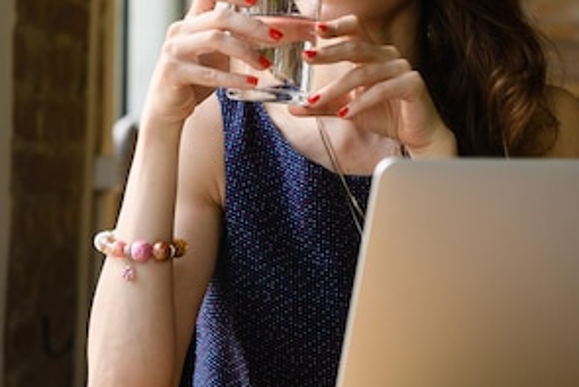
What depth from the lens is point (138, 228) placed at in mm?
1696

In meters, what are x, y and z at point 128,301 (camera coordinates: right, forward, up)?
(-0.17, 1.71, -0.11)

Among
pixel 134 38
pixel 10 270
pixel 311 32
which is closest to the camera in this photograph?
pixel 311 32

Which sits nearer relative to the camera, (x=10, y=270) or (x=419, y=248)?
(x=419, y=248)

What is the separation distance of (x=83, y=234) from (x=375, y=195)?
6.28 feet

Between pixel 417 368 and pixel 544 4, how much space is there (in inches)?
203

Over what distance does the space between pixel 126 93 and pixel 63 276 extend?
140 cm

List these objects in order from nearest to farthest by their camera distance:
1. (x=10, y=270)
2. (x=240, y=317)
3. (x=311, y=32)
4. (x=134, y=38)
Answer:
(x=311, y=32), (x=240, y=317), (x=10, y=270), (x=134, y=38)

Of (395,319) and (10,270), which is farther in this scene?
(10,270)

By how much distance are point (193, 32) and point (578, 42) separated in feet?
15.6

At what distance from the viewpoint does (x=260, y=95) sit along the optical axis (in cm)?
149

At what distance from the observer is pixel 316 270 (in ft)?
6.10

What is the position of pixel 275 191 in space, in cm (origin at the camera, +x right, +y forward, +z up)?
(-2, 189, 0)

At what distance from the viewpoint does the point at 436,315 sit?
105 cm

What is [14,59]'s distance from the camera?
231cm

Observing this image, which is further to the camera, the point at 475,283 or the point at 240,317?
the point at 240,317

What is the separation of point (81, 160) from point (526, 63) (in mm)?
1114

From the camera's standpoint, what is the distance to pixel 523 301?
1072 mm

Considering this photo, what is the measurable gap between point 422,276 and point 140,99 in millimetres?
3232

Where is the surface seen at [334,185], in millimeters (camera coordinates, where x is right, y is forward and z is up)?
(52, 1875, 9)

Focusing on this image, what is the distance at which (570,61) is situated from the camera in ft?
20.0

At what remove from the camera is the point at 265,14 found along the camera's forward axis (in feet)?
4.66

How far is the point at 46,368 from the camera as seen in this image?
8.70ft
